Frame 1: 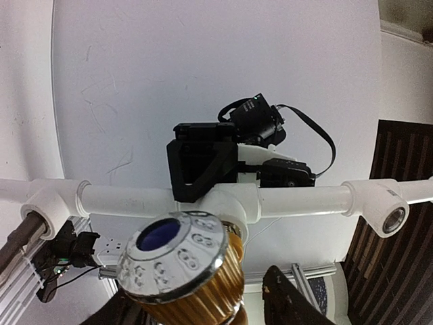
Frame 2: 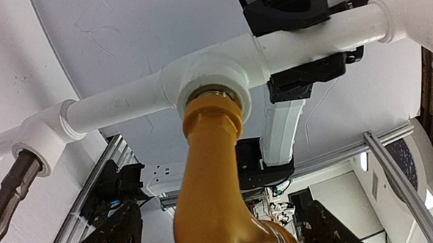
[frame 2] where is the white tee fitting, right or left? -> left
